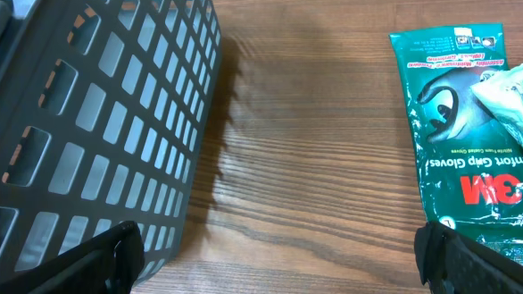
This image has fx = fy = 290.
Hey, can you tell me whether the gripper is to the left of the grey basket at pixel 109,52? Write 1 for yes and 0 for no.
0

Which horizontal direction in the frame should the gripper slide to get away from the green packet at pixel 490,196?
Left

If the robot picked up the green packet at pixel 490,196 and set it down at the grey basket at pixel 109,52, would the object move farther from the camera or closer to the camera?
Closer

Say whether the grey basket at pixel 109,52 appears up or down from the green packet at pixel 490,196 in the image.
Up

